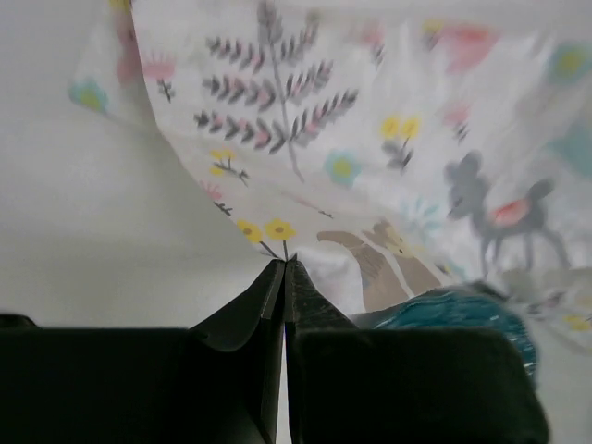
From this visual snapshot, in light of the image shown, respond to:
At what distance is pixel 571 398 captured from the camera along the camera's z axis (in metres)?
0.378

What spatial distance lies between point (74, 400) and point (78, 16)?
0.877 feet

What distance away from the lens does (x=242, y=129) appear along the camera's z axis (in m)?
0.243

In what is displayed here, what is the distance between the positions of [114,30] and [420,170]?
0.221 m

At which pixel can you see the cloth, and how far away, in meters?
(370, 140), 0.253 meters

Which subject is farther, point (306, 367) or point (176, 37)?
point (176, 37)

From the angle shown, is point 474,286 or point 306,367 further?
point 474,286

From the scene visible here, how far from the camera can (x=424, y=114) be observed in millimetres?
251

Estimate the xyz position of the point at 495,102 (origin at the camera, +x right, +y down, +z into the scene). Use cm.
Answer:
(13.7, -8.7, 25.1)

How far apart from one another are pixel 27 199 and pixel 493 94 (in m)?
0.326

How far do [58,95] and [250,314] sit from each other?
8.91 inches

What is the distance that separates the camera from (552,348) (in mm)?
357

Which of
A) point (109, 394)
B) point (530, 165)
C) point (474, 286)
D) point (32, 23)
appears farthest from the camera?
point (474, 286)

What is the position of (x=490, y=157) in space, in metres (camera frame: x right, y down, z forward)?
(0.136, -0.049, 0.255)

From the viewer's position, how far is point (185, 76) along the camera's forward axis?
0.232 metres

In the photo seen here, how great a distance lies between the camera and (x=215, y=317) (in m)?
0.086

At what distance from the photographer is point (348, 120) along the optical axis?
9.89 inches

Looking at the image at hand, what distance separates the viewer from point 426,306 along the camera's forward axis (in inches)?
11.61
